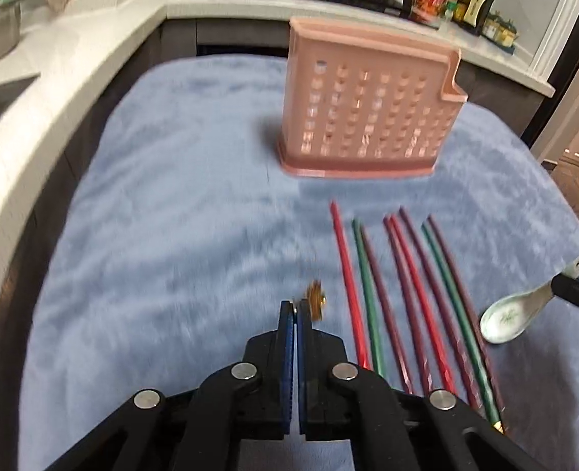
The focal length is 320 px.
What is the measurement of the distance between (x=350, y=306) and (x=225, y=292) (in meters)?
0.094

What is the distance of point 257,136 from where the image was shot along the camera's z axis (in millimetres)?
345

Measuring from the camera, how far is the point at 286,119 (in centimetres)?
29.0

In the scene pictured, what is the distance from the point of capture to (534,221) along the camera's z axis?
318 mm

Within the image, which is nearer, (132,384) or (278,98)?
(132,384)

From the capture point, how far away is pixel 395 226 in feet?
0.932

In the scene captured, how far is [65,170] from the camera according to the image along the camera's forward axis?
31.0 cm

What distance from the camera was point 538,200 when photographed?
34.7cm

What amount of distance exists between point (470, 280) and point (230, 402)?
0.265m

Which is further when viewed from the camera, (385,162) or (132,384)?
(385,162)

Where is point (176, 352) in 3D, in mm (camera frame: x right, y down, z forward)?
(-76, 78, 192)

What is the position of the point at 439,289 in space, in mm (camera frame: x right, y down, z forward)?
(129, 47, 247)

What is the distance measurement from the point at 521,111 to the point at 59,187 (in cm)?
134.7

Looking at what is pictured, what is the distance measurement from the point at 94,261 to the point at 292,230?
0.172 metres

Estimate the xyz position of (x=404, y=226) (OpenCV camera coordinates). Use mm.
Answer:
(111, -8, 289)

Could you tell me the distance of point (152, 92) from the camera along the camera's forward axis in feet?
1.311

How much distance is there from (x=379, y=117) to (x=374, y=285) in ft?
0.498

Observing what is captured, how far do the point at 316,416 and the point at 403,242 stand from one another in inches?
9.09

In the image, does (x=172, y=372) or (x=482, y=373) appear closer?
(x=172, y=372)

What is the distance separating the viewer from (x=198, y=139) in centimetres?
33.0

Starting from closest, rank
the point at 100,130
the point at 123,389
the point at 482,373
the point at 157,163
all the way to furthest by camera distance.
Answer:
the point at 123,389 < the point at 482,373 < the point at 157,163 < the point at 100,130

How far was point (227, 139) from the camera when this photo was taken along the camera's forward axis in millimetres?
334

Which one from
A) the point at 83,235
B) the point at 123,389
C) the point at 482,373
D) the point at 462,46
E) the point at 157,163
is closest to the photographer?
the point at 123,389
